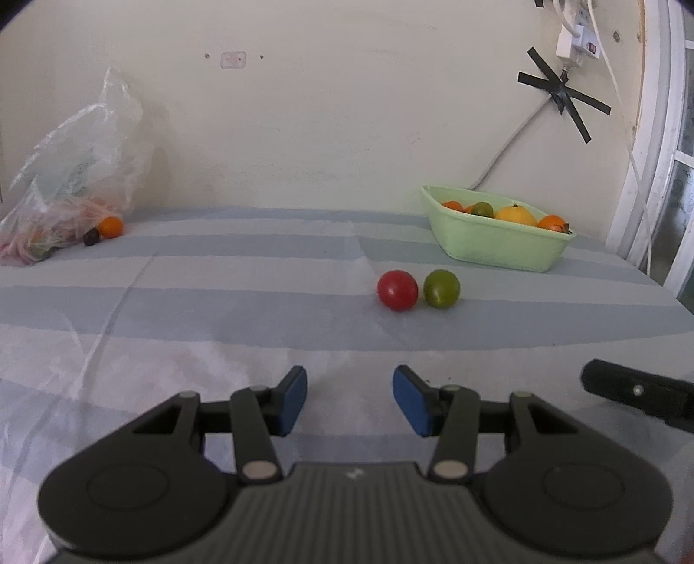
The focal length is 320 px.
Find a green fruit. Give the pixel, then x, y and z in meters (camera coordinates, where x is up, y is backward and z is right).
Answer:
[441, 289], at (0.007, -0.232, 0.063)

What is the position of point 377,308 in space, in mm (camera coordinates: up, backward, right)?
(-8, -236, 15)

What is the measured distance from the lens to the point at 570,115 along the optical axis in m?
0.395

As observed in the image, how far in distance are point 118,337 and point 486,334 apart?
26.2 centimetres

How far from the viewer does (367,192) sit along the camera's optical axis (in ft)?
1.485

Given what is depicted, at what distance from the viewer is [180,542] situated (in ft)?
0.112

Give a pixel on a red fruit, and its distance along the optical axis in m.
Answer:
(397, 290), 0.225 m

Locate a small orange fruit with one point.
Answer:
[109,227]

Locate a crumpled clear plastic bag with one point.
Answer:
[74,182]

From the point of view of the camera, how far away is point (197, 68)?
313mm

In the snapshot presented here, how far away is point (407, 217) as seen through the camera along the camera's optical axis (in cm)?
44.6

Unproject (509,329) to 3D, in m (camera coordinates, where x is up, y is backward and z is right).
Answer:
(-0.024, -0.228, 0.118)

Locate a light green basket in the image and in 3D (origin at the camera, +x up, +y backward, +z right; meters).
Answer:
(499, 245), at (0.053, -0.304, 0.146)

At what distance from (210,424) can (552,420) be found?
0.325 ft

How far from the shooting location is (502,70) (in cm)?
35.6

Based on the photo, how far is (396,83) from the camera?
36.6 centimetres

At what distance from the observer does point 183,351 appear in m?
0.177

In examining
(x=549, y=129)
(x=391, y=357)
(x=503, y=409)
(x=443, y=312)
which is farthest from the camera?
(x=549, y=129)

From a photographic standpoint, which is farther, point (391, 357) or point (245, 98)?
point (245, 98)

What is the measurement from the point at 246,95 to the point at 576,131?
0.539 m

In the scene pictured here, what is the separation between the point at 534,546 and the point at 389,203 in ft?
1.534

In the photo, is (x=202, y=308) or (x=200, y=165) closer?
(x=202, y=308)
